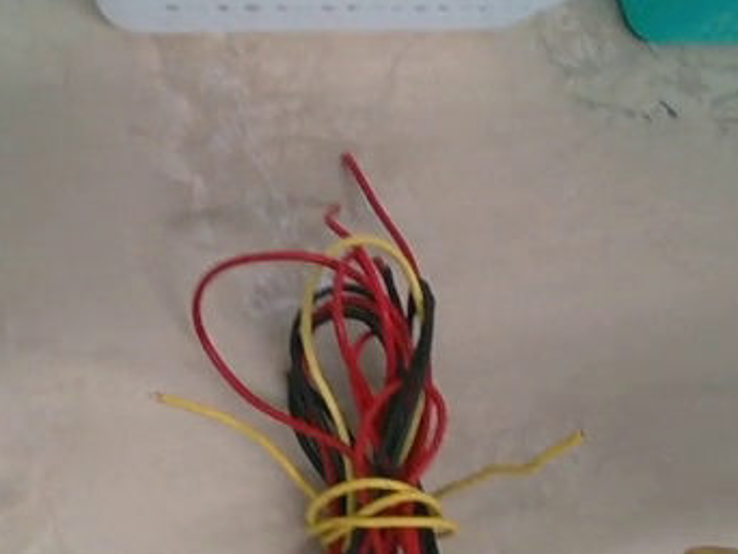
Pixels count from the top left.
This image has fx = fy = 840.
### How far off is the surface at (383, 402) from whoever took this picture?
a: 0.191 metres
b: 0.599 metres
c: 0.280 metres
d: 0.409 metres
c

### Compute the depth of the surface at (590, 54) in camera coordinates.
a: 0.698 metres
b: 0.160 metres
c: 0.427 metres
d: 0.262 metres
c

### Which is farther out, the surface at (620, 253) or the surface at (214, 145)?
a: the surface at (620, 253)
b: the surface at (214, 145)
a

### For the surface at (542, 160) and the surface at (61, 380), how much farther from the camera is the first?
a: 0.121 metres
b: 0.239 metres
a

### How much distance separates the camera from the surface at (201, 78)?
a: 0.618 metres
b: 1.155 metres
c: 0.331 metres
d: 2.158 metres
c

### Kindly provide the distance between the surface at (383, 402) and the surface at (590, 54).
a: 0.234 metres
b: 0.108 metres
a

